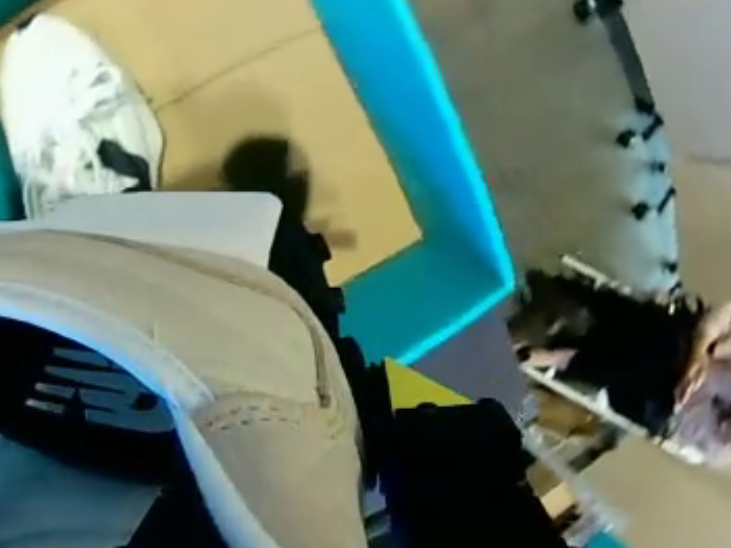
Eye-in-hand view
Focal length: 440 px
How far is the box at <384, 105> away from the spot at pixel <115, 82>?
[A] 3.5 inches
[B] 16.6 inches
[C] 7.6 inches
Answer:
C
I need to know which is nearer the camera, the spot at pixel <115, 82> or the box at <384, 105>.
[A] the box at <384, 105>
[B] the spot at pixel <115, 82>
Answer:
B
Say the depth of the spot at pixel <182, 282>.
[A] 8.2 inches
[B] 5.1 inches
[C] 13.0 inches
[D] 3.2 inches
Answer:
D
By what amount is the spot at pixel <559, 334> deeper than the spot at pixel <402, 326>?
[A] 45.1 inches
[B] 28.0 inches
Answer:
A
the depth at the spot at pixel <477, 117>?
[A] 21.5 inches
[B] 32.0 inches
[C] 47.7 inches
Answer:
C
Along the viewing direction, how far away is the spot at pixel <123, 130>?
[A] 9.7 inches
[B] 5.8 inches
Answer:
A
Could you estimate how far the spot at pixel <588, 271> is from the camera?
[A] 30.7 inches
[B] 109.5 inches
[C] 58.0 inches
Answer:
C
